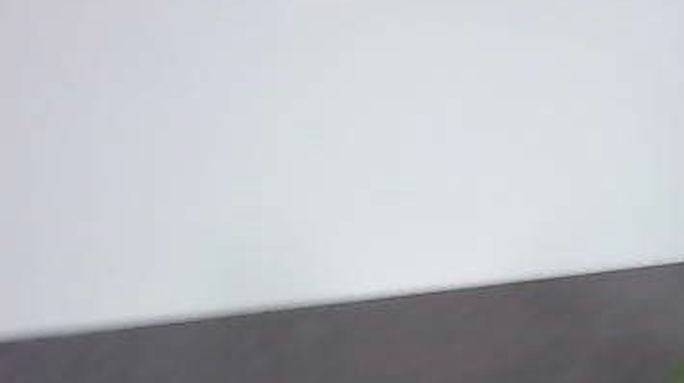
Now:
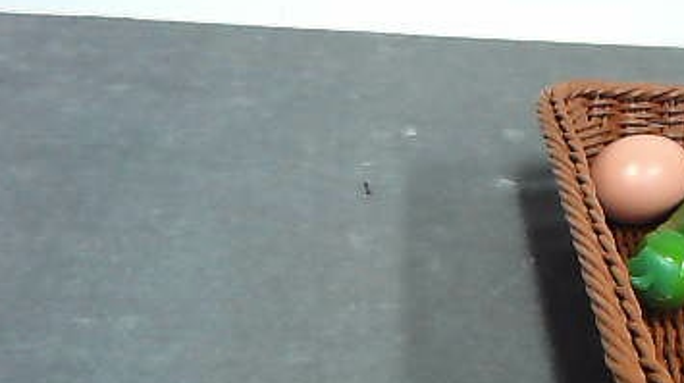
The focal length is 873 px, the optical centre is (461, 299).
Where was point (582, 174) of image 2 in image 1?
out of view
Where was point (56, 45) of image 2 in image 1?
out of view
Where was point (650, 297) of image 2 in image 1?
out of view
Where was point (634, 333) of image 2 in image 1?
out of view
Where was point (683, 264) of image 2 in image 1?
out of view
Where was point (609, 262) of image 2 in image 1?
out of view
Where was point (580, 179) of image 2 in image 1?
out of view
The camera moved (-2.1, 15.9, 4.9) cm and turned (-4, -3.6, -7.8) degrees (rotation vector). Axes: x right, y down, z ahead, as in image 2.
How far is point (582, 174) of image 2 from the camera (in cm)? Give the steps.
In image 1: out of view, so can't triangulate
Estimated depth ≈ 36.7 cm
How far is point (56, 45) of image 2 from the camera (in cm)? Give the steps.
In image 1: out of view, so can't triangulate
Estimated depth ≈ 64.6 cm
